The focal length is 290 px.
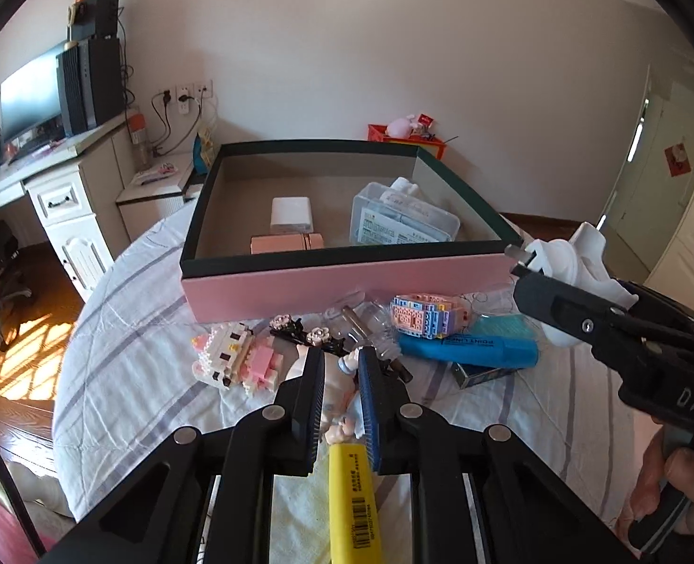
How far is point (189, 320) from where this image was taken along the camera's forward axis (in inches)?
7.66

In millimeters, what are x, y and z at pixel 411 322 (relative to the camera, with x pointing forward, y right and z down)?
(189, 43, 27)

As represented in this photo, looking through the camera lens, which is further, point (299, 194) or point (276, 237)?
point (299, 194)

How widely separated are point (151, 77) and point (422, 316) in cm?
142.2

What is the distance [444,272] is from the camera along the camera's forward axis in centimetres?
22.2

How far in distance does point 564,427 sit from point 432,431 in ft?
0.606

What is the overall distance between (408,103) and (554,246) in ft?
4.650

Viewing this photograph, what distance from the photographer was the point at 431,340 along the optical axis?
19.3 cm

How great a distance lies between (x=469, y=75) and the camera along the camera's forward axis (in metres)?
1.142

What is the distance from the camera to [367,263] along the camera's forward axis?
196 mm

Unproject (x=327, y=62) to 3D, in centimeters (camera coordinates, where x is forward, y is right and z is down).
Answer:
(100.5, -7.9, -95.9)

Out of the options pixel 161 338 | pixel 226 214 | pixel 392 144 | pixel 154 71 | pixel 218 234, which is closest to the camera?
pixel 161 338

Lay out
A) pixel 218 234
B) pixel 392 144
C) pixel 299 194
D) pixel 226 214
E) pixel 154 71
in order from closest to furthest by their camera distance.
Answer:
pixel 218 234, pixel 226 214, pixel 299 194, pixel 392 144, pixel 154 71

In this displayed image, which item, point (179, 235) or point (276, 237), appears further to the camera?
point (179, 235)

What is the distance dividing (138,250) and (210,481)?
26.9 cm

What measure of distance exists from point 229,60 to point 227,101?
0.638 ft

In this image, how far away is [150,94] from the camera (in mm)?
859

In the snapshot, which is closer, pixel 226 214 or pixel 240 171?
pixel 226 214

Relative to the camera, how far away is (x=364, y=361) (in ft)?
0.349

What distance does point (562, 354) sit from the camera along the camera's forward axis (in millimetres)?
209

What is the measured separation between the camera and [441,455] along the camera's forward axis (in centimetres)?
6.1

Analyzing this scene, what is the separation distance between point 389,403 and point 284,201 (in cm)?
23.9

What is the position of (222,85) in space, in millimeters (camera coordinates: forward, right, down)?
(959, -530, -848)
